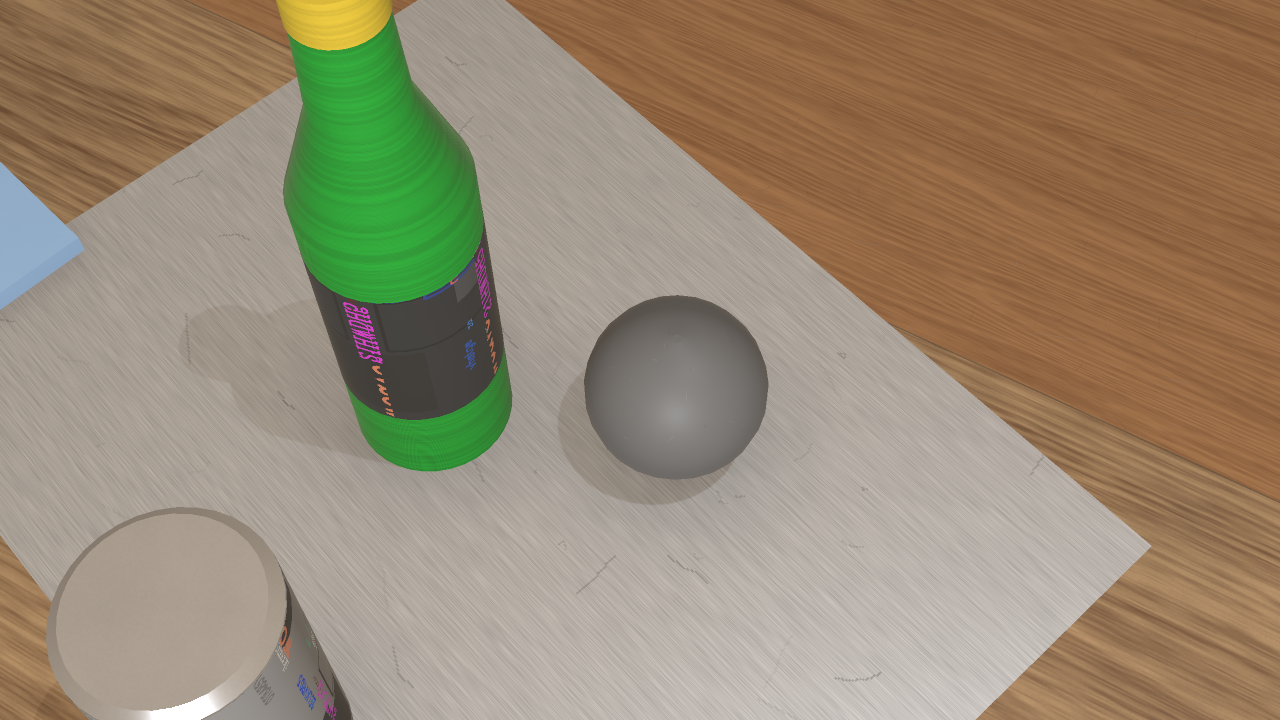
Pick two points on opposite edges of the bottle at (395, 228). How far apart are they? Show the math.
True span ≈ 5.7 cm
Edge pixels: (298, 245), (482, 214)
Span in pixels = sqrt((482 - 298)^2 + (245 - 214)^2) = 187 px
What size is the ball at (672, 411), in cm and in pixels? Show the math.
True span ≈ 6.4 cm
Edge pixels: (665, 478), (686, 296)
Span in pixels = sqrt((686 - 665)^2 + (478 - 296)^2) = 183 px
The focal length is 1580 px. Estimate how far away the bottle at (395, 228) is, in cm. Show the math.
Depth = focal length * true span / span in pixels = 1580 * 5.7 / 187 = 48.2 cm
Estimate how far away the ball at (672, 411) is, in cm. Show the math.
Depth = focal length * true span / span in pixels = 1580 * 6.4 / 183 = 55.3 cm
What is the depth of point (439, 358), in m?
0.527
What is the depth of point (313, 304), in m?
0.631
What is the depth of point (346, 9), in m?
0.405
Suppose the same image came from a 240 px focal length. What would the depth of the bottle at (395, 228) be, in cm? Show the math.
Depth = focal length * true span / span in pixels = 240 * 5.7 / 187 = 7.3 cm
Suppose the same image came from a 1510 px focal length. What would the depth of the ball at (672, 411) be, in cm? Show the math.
Depth = focal length * true span / span in pixels = 1510 * 6.4 / 183 = 52.8 cm
